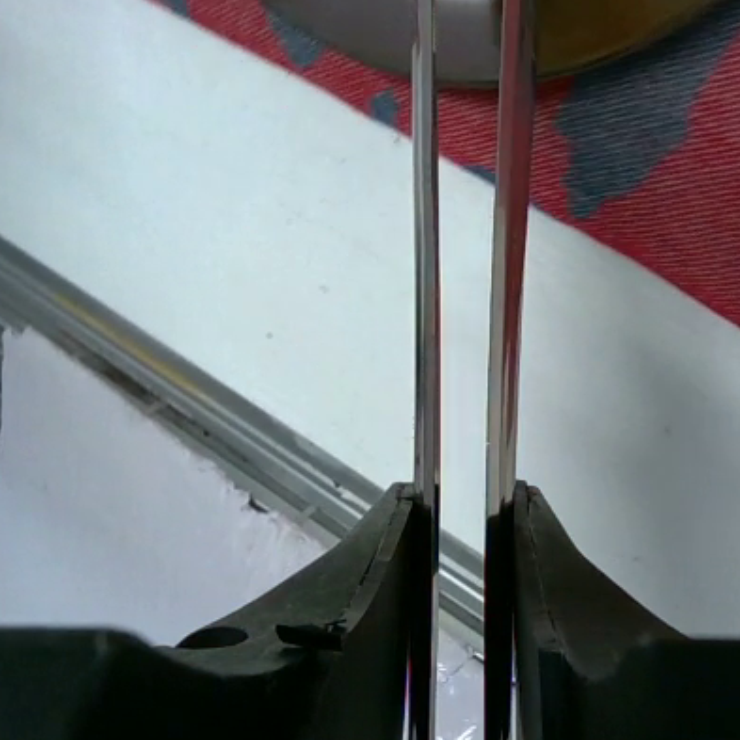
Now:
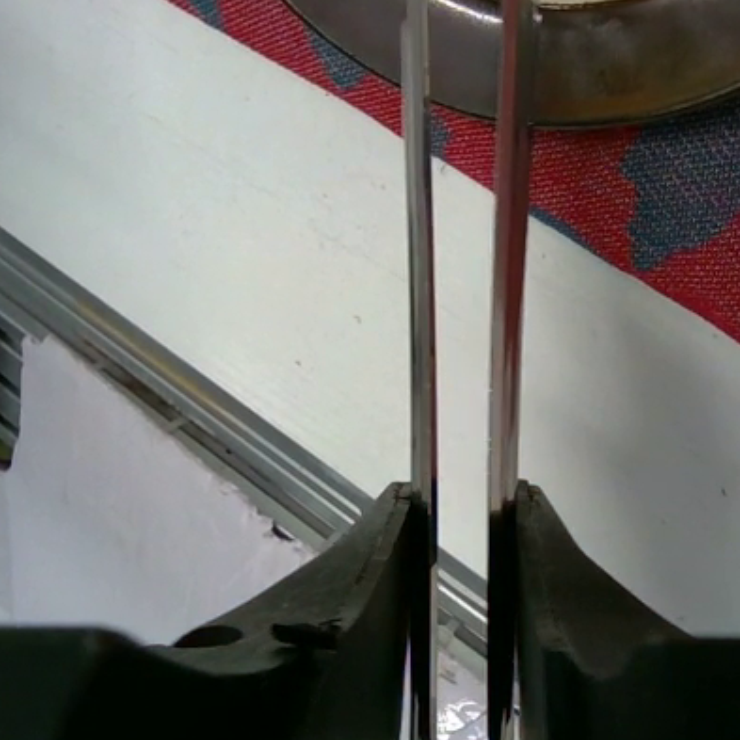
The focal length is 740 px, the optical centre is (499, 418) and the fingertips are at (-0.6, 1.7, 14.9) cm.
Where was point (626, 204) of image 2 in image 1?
[562, 158]
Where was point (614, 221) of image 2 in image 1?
[552, 175]
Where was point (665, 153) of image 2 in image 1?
[594, 109]
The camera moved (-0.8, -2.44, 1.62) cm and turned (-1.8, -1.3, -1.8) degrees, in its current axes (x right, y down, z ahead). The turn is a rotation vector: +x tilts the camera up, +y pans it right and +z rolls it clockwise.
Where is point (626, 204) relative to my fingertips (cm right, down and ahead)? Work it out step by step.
In image 1: (562, 158)
Lens distortion: small
Corrected for the turn = (562, 158) rotated by (1.8, 1.3, 1.8) degrees = (588, 133)
Parallax in y = 133 - 204 = -71 px
Pixels from centre = 133 - 418 = -285 px
Depth = (focal length · move down - pixels from centre · move ahead) / parallax = (740 · (-2.44) - (-285) · 1.62) / (-71) = (-1805.6 - (-461.7)) / (-71) = -1343.9 / (-71) = 18.9 cm
Right of the camera = (x - centre x) · depth / focal length = (626 - 499) · 18.9 / 740 = 3.2 cm
Down from the camera = (y - centre y) · depth / focal length = (204 - 418) · 18.9 / 740 = -5.5 cm
Offset = (right, down, depth) - fingertips = (3.2, -5.5, 18.9) - (-0.6, 1.7, 14.9) = (3.8, -7.2, 4.0) cm
Between the fingers? no
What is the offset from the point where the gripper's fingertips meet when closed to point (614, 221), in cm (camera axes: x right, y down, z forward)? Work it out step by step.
In image 1: (552, 175)
Lens distortion: small
Corrected for the turn = (552, 175) rotated by (1.8, 1.3, 1.8) degrees = (578, 151)
Parallax in y = 151 - 221 = -70 px
Pixels from centre = 151 - 418 = -267 px
Depth = (focal length · move down - pixels from centre · move ahead) / parallax = (740 · (-2.44) - (-267) · 1.62) / (-70) = (-1805.6 - (-432.54)) / (-70) = -1373.06 / (-70) = 19.6 cm
Right of the camera = (x - centre x) · depth / focal length = (614 - 499) · 19.6 / 740 = 3.0 cm
Down from the camera = (y - centre y) · depth / focal length = (221 - 418) · 19.6 / 740 = -5.2 cm
Offset = (right, down, depth) - fingertips = (3.0, -5.2, 19.6) - (-0.6, 1.7, 14.9) = (3.6, -6.9, 4.7) cm
Between the fingers? no
